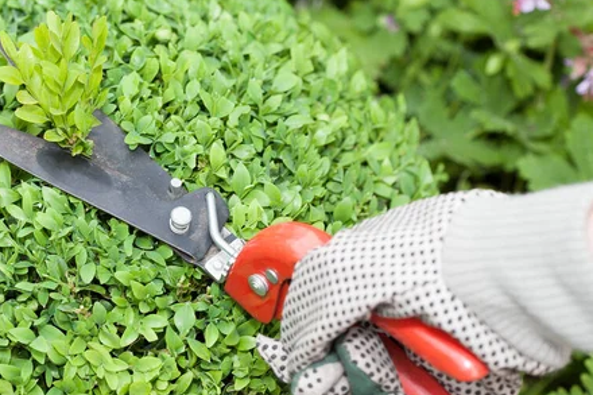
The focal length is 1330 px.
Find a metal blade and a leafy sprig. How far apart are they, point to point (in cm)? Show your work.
Metal blade: at (103, 179), depth ≈ 71.7 cm
Leafy sprig: at (58, 80), depth ≈ 68.5 cm
Offset across the image ≈ 5.5 cm
Depth offset = 71.7 - 68.5 = 3.2 cm
Distance = √(offset across the image² + depth offset²) = √(5.5² + 3.2²) = 6.4 cm
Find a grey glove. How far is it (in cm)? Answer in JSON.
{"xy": [391, 291], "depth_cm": 61.2}
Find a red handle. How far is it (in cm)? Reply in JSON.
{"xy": [279, 268], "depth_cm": 67.8}
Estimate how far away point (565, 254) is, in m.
0.578
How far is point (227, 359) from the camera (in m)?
0.704
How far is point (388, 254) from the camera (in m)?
0.621
